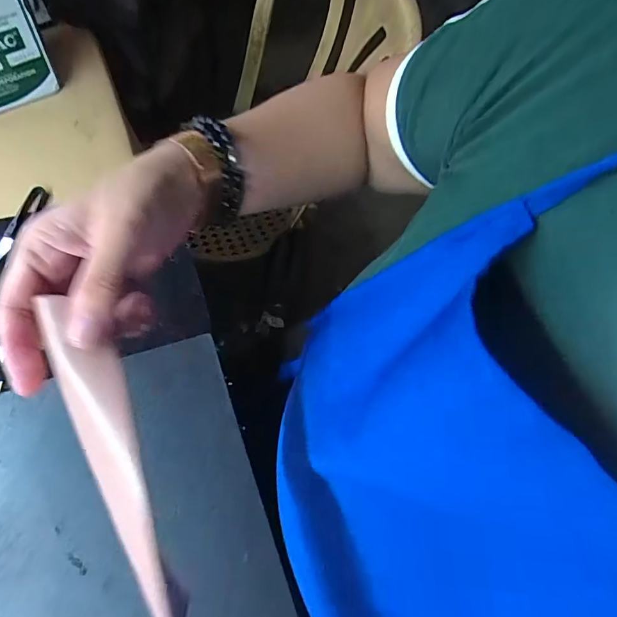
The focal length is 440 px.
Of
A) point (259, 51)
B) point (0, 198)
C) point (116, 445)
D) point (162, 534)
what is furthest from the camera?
point (259, 51)

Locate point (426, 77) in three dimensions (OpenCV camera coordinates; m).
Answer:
(0.063, -0.129, 0.253)

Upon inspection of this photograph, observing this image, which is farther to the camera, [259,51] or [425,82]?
[259,51]

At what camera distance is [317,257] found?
4.197 ft

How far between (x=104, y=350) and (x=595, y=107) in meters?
0.214

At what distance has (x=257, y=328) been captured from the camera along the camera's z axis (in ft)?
4.371

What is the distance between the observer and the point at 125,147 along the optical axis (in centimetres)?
48.1

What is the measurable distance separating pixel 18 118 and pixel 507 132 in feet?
1.795

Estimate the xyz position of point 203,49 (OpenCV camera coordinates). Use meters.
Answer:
(-0.308, -0.749, 1.217)

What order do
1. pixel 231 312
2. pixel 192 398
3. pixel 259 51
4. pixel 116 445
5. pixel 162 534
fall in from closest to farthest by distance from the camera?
pixel 116 445 < pixel 162 534 < pixel 192 398 < pixel 259 51 < pixel 231 312

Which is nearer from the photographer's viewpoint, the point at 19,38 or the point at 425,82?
the point at 425,82

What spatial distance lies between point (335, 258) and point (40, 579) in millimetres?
1082

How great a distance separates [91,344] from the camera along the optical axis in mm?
187

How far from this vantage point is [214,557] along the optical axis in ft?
1.069

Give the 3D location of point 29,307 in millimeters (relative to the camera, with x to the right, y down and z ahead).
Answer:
(-135, -1, 195)

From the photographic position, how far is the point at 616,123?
169 mm

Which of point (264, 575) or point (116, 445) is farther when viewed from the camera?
point (264, 575)

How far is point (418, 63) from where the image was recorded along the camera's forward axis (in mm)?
263

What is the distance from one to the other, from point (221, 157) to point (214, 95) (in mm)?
1308

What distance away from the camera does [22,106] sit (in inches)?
19.39

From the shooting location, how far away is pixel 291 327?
1.370 metres

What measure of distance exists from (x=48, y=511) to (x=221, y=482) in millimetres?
133

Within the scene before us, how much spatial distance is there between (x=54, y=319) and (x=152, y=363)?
18.2 cm
